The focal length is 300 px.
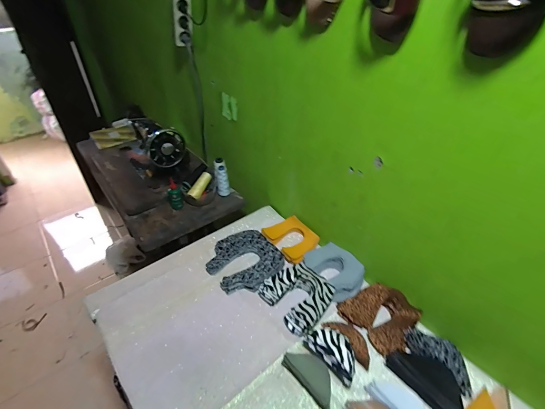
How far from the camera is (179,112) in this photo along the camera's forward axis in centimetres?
141.7

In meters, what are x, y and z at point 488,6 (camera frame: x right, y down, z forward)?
(0.259, -0.238, 0.381)

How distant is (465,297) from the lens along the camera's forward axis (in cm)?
62.9

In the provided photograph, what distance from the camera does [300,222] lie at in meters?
0.94

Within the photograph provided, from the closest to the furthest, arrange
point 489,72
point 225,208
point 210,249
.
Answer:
point 489,72, point 210,249, point 225,208

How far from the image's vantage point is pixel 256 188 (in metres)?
1.08

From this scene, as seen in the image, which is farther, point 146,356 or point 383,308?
point 383,308

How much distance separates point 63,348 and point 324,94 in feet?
5.16

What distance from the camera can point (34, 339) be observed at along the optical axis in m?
1.37

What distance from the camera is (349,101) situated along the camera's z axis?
0.65m

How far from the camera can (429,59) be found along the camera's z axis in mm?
493

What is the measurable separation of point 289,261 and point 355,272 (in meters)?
0.18

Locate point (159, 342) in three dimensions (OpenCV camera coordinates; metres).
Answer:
(-0.257, 0.313, 0.666)

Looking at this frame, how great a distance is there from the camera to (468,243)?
597 mm

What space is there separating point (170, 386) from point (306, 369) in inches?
10.85

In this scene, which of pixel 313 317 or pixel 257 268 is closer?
pixel 313 317

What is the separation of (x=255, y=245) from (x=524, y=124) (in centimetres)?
64.3

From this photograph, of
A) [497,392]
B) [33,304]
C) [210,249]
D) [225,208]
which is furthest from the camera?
[33,304]

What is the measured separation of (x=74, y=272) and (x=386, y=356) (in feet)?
5.69

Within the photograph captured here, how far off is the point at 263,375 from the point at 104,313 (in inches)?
16.19

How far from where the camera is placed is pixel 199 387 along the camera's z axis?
0.59 metres

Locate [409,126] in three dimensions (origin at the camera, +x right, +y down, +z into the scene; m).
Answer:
(0.252, -0.142, 0.570)
